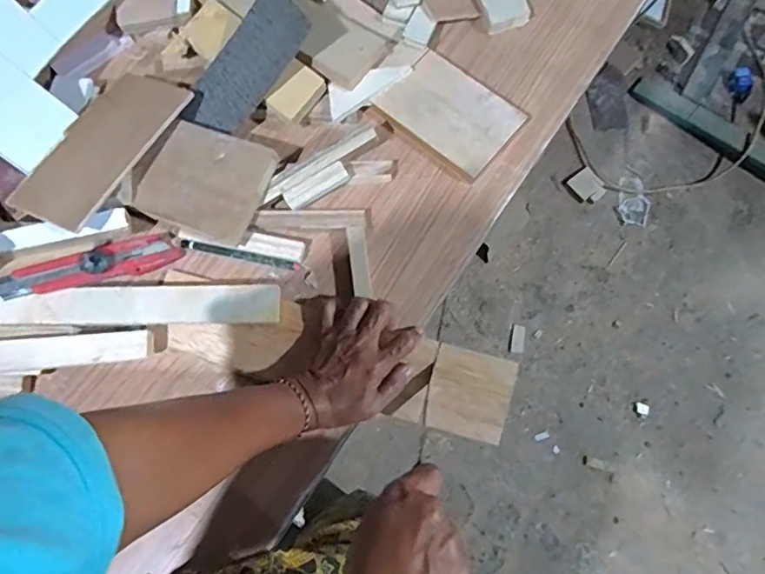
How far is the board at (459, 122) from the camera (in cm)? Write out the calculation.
Edges: (403, 78), (501, 149)
Real span across the view ≈ 12.0 cm
Span in pixels = sqrt((501 - 403)^2 + (149 - 78)^2) = 121 px
Focal length ≈ 540 px
Depth = focal length * real span / span in pixels = 540 * 12.0 / 121 = 53.6 cm
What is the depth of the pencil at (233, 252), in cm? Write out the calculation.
Edges: (180, 242), (300, 267)
Real span across the view ≈ 11.6 cm
Span in pixels = sqrt((300 - 180)^2 + (267 - 242)^2) = 123 px
Depth = focal length * real span / span in pixels = 540 * 11.6 / 123 = 50.9 cm
